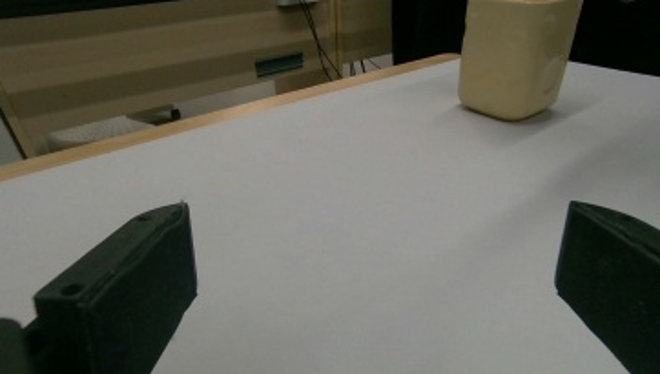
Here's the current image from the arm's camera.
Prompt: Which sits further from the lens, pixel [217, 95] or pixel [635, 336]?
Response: pixel [217, 95]

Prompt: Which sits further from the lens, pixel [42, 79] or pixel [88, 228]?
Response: pixel [42, 79]

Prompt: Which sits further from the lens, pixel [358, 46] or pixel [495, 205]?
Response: pixel [358, 46]

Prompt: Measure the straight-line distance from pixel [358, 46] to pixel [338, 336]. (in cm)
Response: 170.7 centimeters

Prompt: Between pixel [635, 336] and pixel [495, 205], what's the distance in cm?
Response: 20.7 centimeters

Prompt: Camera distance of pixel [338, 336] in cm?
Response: 18.5 centimeters

